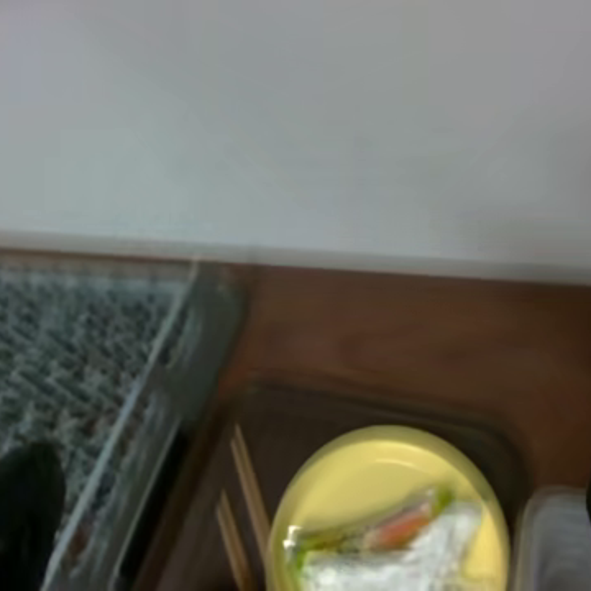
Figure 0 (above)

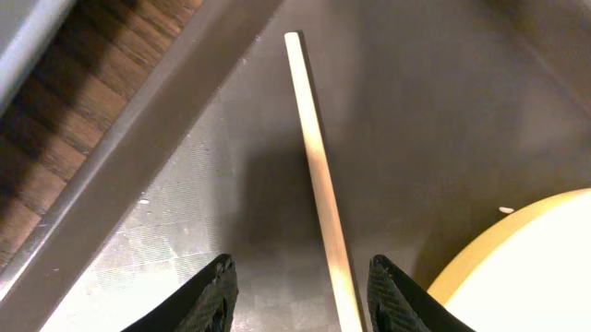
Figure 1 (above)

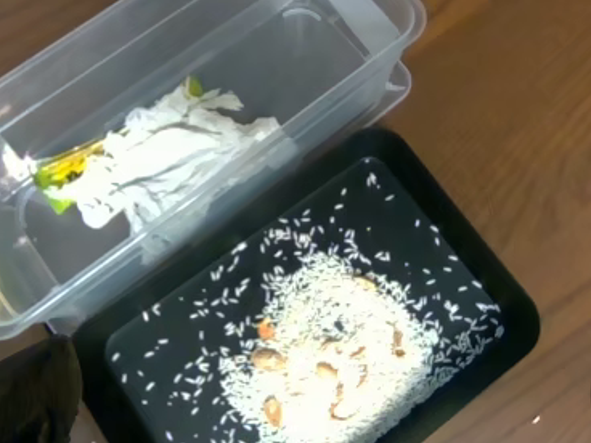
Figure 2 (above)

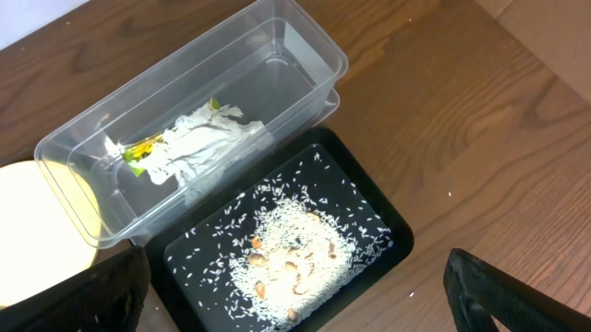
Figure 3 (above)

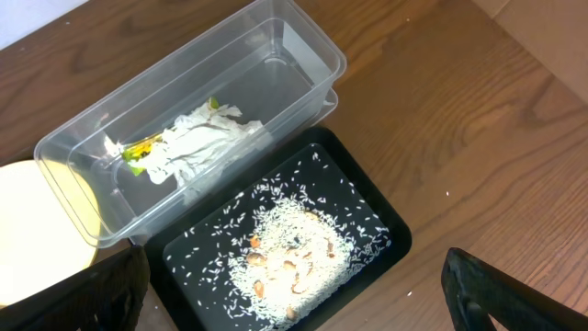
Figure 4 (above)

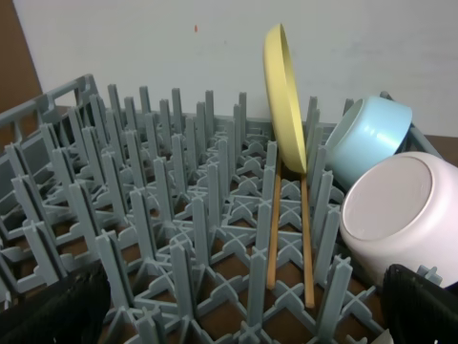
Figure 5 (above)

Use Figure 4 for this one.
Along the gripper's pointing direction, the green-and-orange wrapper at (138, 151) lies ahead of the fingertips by 27 centimetres.
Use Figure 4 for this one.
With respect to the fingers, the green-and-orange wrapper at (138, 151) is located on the left.
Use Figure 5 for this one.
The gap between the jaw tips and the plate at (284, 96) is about 24 centimetres.
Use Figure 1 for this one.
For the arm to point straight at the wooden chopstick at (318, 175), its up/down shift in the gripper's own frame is 2 centimetres up.
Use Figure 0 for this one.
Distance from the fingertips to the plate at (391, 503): 39 centimetres.
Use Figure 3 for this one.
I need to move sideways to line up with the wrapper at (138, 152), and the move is 19 centimetres to the left.
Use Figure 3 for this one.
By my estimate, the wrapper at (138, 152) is 37 centimetres from the camera.
